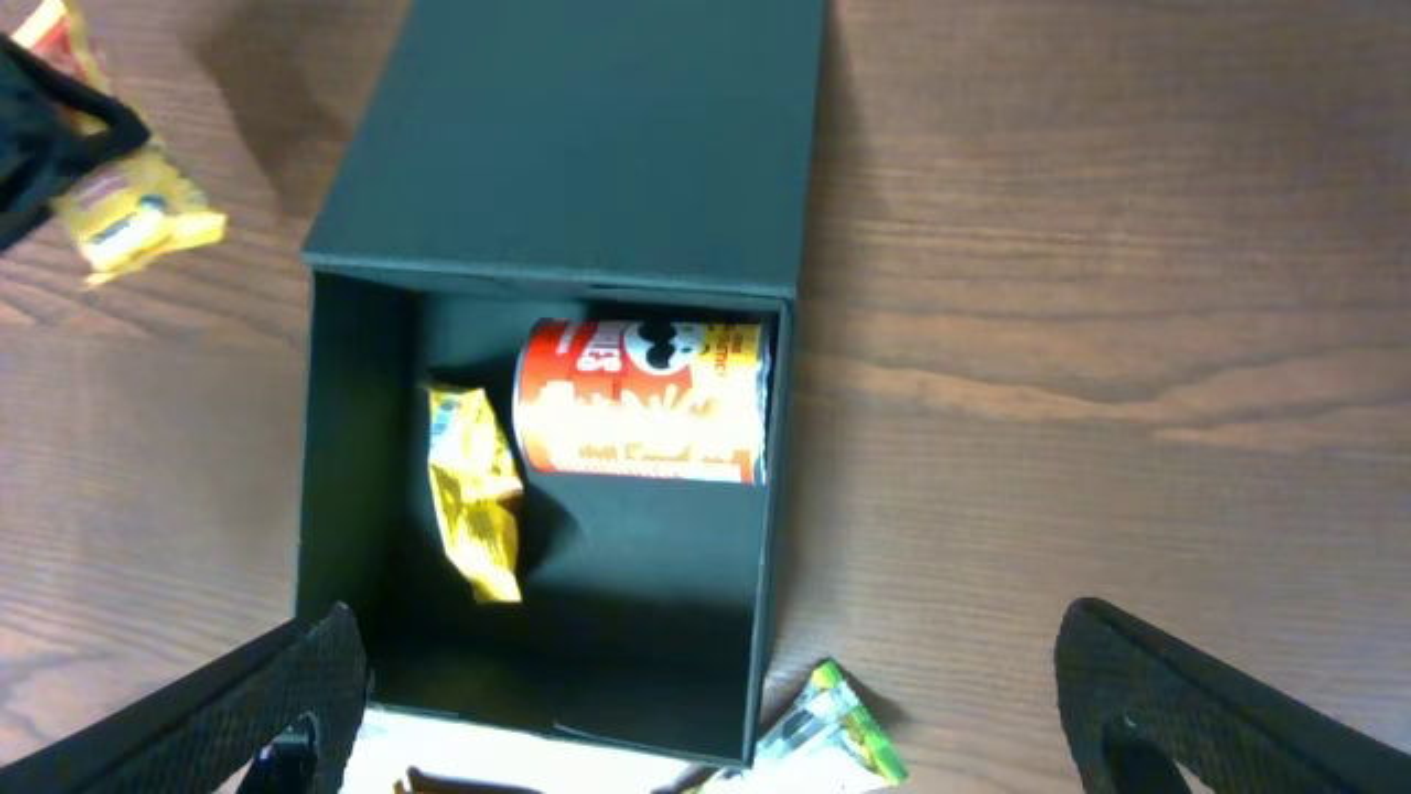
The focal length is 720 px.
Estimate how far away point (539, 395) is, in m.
0.285
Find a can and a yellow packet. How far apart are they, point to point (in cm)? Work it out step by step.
Can: pixel (640, 389), depth ≈ 28.1 cm
Yellow packet: pixel (477, 484), depth ≈ 33.6 cm
Difference in the image plane ≈ 9.3 cm
Depth difference = 33.6 - 28.1 = 5.5 cm
Straight-line distance = √(difference in the image plane² + depth difference²) = √(9.3² + 5.5²) = 10.8 cm
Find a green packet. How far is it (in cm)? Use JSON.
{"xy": [825, 750], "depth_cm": 32.3}
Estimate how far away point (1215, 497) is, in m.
0.316
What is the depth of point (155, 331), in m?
0.390
